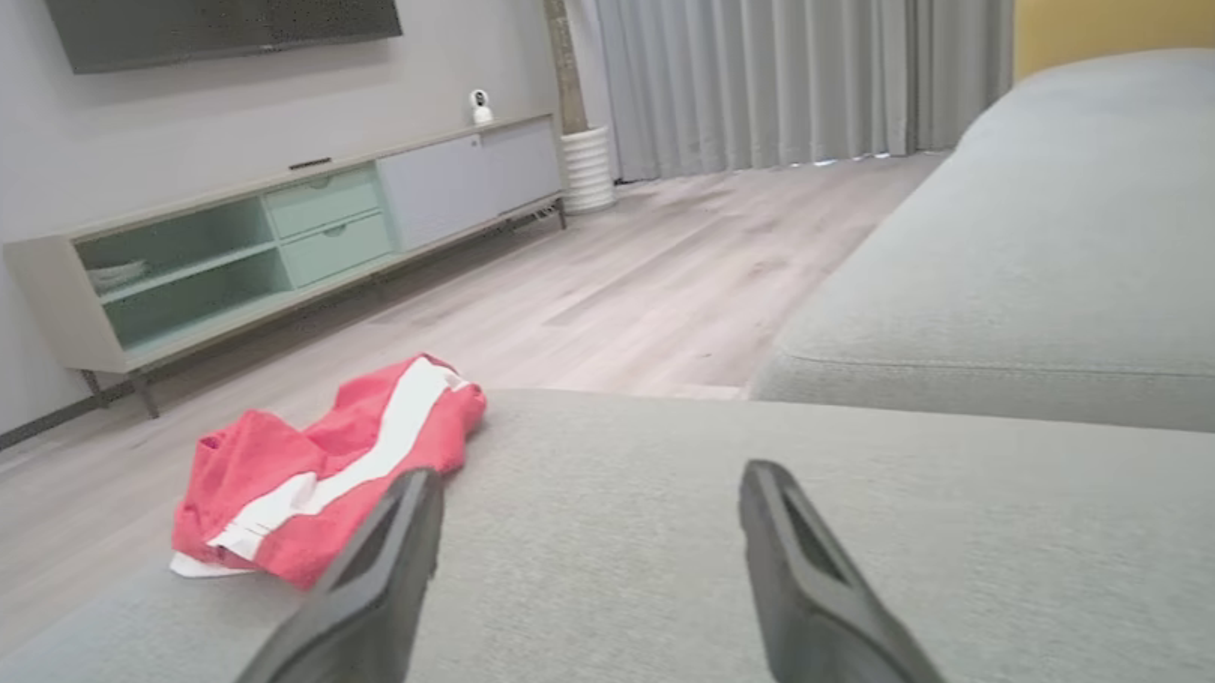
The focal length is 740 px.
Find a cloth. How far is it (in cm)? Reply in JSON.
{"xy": [289, 484], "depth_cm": 40.6}
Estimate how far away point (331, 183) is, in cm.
231.4
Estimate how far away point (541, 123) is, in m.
3.071
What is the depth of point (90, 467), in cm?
171.1
